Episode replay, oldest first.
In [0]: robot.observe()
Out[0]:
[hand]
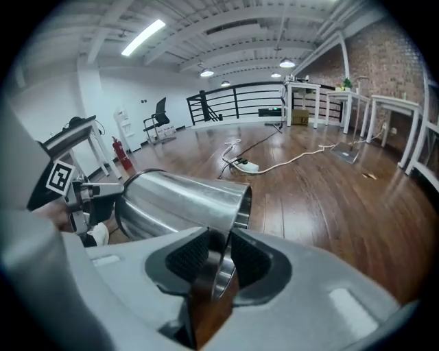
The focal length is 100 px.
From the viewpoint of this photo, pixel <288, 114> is 142 cm away.
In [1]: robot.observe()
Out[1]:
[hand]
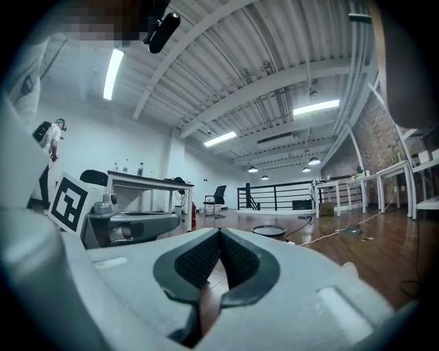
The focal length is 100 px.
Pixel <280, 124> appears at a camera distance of 317 cm.
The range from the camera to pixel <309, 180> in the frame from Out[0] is 44 cm.
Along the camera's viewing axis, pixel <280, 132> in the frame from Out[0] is 124 cm out.
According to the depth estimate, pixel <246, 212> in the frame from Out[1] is 371 cm from the camera.
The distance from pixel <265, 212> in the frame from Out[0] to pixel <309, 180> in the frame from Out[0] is 33 cm.
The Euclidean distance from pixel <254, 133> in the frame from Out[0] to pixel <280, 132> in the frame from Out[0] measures 37 cm.
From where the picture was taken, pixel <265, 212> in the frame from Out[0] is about 36 cm away.
